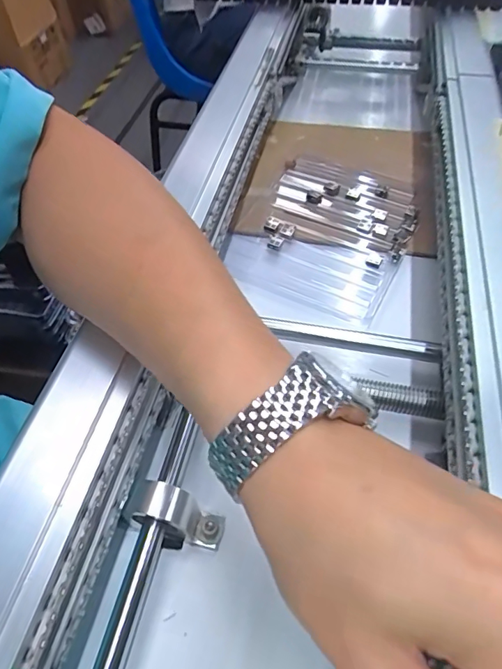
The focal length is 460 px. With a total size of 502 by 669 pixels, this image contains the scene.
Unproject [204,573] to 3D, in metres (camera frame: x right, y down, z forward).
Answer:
(-0.030, 0.156, 0.297)

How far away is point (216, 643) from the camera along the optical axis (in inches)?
10.75

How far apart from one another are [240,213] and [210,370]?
0.350 m

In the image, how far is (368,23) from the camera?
656 mm

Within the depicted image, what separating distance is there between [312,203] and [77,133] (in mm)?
291

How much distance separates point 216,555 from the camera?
30.3cm

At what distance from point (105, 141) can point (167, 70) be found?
2.940ft

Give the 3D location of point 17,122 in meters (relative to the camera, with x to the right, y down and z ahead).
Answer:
(-0.126, -0.115, 0.248)

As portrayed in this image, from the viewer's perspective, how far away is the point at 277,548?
0.147 m

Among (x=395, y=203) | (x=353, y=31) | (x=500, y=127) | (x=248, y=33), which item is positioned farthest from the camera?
(x=353, y=31)

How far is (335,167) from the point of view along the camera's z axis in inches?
21.73

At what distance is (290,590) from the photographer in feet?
0.482

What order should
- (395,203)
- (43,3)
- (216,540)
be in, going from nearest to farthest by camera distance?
1. (216,540)
2. (395,203)
3. (43,3)

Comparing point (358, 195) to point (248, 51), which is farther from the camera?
point (248, 51)

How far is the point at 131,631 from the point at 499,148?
17.61 inches

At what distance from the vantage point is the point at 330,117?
0.671m

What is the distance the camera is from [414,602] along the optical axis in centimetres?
12.3

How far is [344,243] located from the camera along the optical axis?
1.535ft

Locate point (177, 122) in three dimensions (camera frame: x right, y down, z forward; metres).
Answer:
(-0.176, -0.506, 1.093)

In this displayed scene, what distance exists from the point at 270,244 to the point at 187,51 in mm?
799

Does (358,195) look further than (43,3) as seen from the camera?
No

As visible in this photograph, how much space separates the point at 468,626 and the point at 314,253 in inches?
14.70

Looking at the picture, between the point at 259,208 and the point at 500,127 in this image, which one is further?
the point at 259,208
